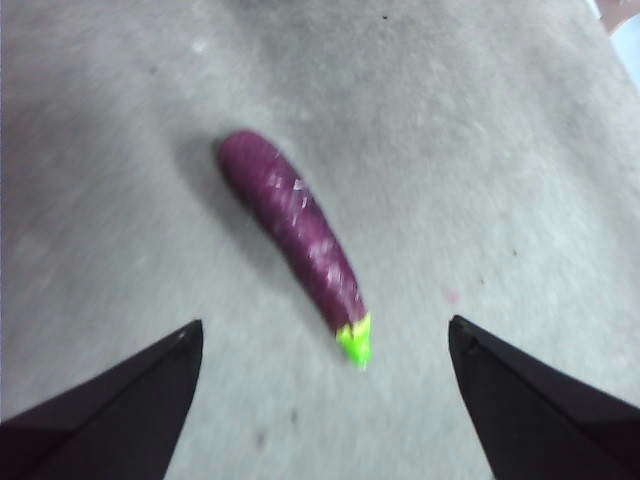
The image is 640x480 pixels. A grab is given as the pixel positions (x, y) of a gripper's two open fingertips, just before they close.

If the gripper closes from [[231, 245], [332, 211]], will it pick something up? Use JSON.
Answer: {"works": true}

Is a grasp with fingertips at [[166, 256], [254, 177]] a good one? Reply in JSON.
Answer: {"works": false, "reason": "finger_hits_object"}

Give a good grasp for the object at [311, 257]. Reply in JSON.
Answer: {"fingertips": [[244, 257], [336, 221]]}

